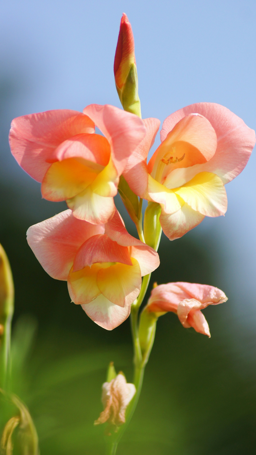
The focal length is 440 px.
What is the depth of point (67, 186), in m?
0.248
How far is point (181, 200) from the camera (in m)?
0.266
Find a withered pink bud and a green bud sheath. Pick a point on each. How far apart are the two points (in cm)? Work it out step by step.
Withered pink bud: at (185, 302), depth ≈ 30.8 cm
Green bud sheath: at (130, 93), depth ≈ 29.9 cm
Offset in the image plane ≈ 15.0 cm
Depth offset = 30.8 - 29.9 = 0.9 cm
Total distance = √(offset in the image plane² + depth offset²) = √(15.0² + 0.9²) = 15.0 cm
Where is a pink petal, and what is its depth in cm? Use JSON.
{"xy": [226, 137], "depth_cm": 28.5}
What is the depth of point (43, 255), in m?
0.297
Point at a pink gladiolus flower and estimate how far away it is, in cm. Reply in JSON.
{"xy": [78, 155], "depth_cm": 23.2}
